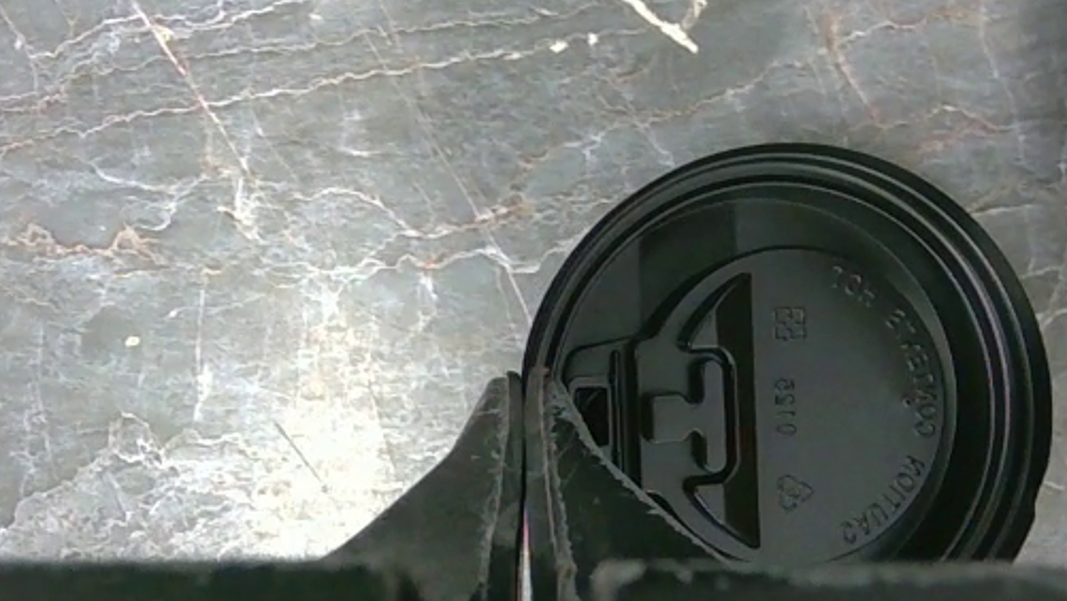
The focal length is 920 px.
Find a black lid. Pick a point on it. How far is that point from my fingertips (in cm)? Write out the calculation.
Where the fingertips would meet: at (526, 396), depth: about 15.0 cm
Black lid: at (789, 342), depth: about 16.5 cm
Forward = object depth - fingertip depth = 16.5 - 15.0 = 1.5 cm
Right of the fingertips: about 4.7 cm
Down from the fingertips: about -0.8 cm
Total distance = sqrt(forward^2 + right^2 + down^2) = sqrt(1.5^2 + 4.7^2 + (-0.8)^2) = 5.0 cm
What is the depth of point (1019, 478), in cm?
15.4
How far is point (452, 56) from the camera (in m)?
0.194
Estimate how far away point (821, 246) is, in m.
0.161
